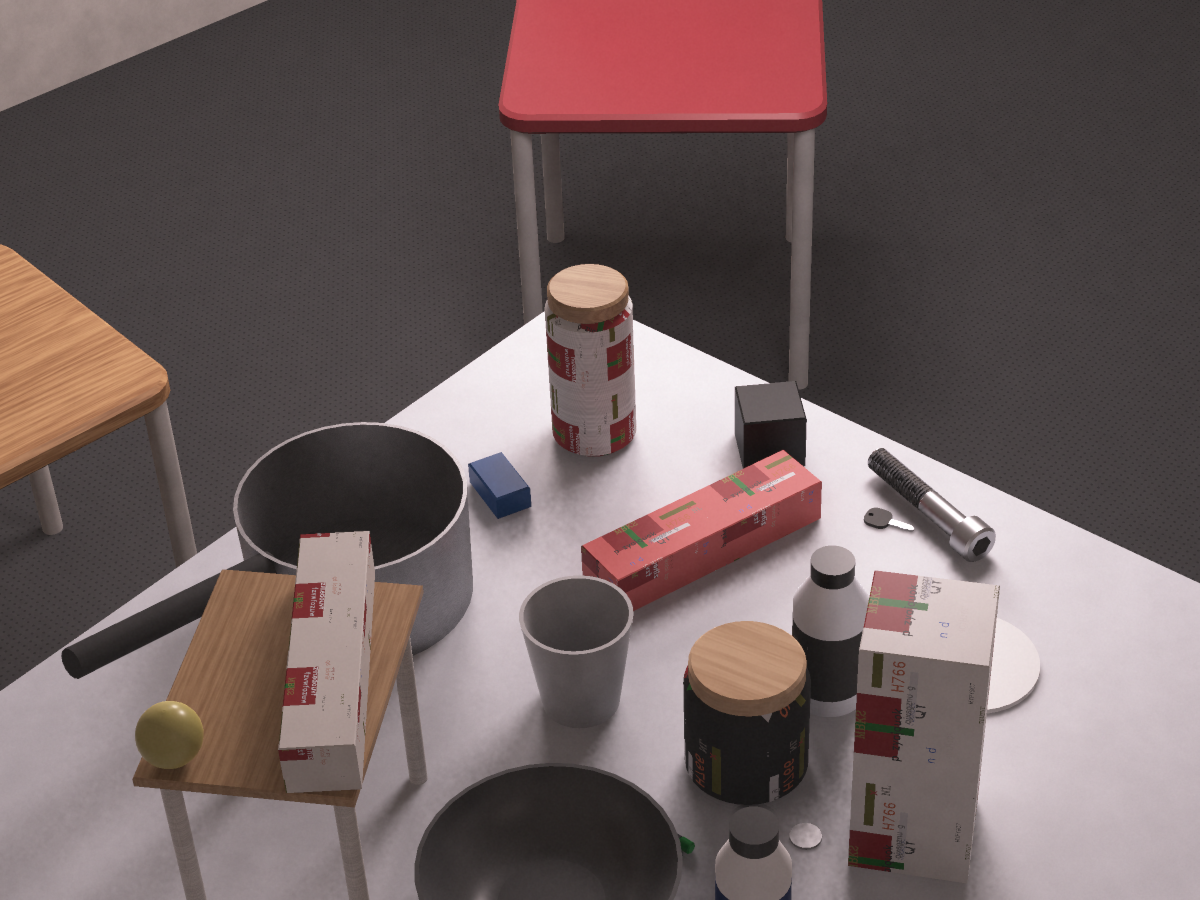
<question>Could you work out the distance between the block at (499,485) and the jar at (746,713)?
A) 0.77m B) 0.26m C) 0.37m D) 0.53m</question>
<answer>C) 0.37m</answer>
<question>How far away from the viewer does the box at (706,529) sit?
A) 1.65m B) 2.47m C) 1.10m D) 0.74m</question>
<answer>A) 1.65m</answer>
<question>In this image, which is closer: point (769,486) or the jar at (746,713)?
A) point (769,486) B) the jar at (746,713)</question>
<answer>B) the jar at (746,713)</answer>
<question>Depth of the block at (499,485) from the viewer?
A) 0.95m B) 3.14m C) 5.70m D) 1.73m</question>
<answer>D) 1.73m</answer>
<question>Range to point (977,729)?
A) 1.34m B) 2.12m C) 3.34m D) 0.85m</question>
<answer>A) 1.34m</answer>
